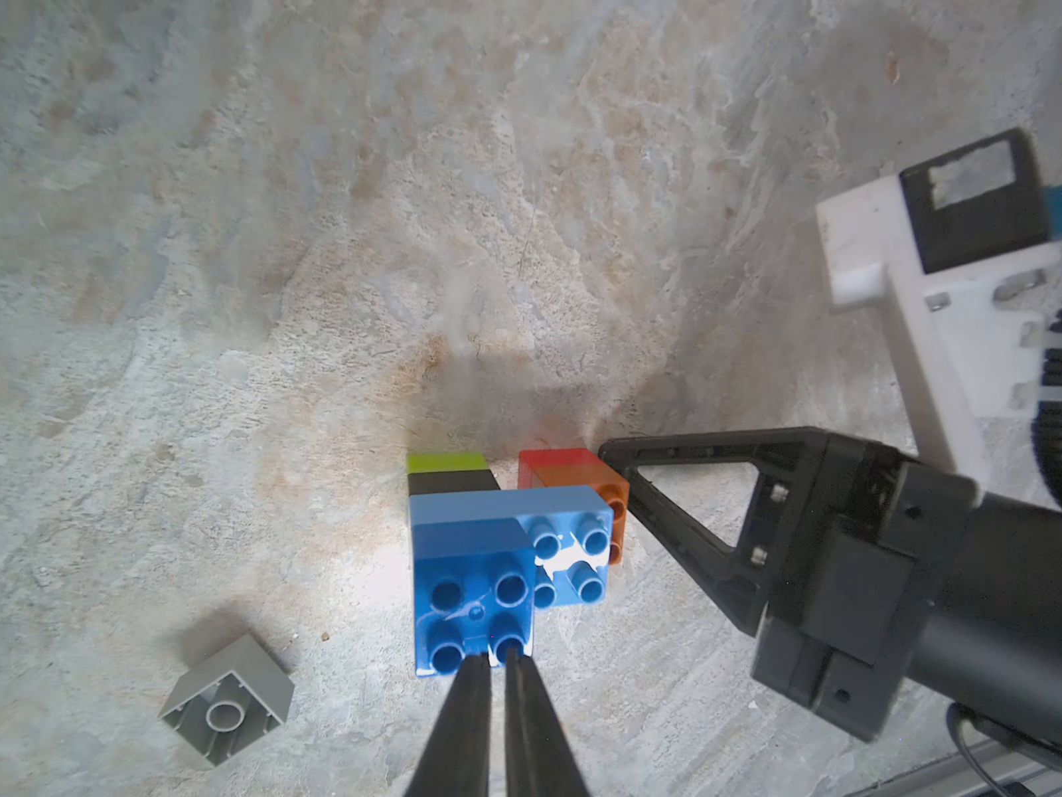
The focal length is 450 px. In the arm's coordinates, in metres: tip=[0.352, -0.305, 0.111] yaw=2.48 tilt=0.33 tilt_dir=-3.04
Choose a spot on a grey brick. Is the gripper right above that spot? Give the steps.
Grey brick: at (229, 705)
Going straight down, the gripper lands at: (480, 608)
Error right in the picture ≈ -0.084 m
Error up in the picture ≈ -0.063 m
Picture right, in the arm's axes = (cos(yaw), sin(yaw)) = (cos(2.48), sin(2.48)) = (-0.789, 0.614)
Picture up, in the arm's axes = (-sin(yaw), cos(yaw)) = (-0.614, -0.789)
Move = error right × picture right + error up × picture up = -0.084 × (-0.789, 0.614) + (-0.063) × (-0.614, -0.789) = (0.105, -0.002) m
Goal = tip + move = (0.352, -0.305) + (0.105, -0.002) = (0.457, -0.307) m
Length of the move = √(0.105² + (-0.002)²) = 0.105 m
Lined up (within 0.02 m)? 0.105 ≥ 0.02, so no
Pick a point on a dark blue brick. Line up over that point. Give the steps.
Dark blue brick: at (473, 593)
Going straight down, the gripper lands at: (480, 608)
Error right in the picture ≈ -0.002 m
Error up in the picture ≈ 0.004 m
Picture right, in the arm's axes = (cos(yaw), sin(yaw)) = (cos(2.48), sin(2.48)) = (-0.789, 0.614)
Picture up, in the arm's axes = (-sin(yaw), cos(yaw)) = (-0.614, -0.789)
Move = error right × picture right + error up × picture up = -0.002 × (-0.789, 0.614) + 0.004 × (-0.614, -0.789) = (-0.001, -0.004) m
Goal = tip + move = (0.352, -0.305) + (-0.001, -0.004) = (0.351, -0.309) m
Length of the move = √((-0.001)² + (-0.004)²) = 0.004 m
Already lined up (within 0.02 m)? 0.004 < 0.02, so yes
